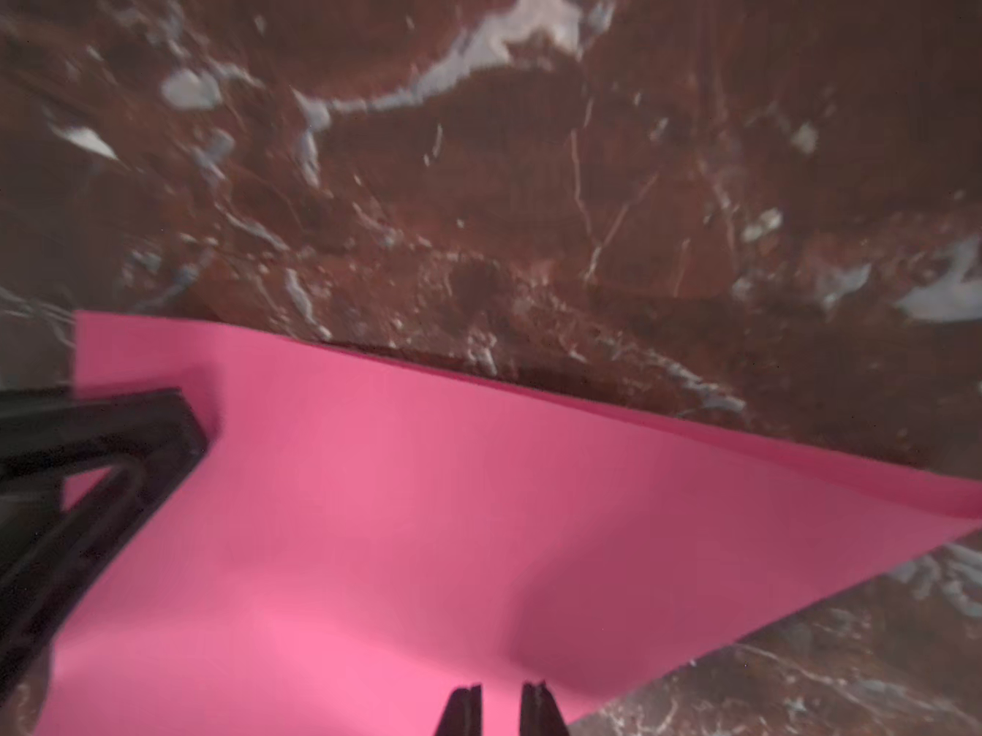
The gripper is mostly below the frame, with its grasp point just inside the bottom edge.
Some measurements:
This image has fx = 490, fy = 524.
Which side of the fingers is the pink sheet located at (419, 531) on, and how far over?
left 19 millimeters
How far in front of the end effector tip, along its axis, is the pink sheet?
29 millimeters
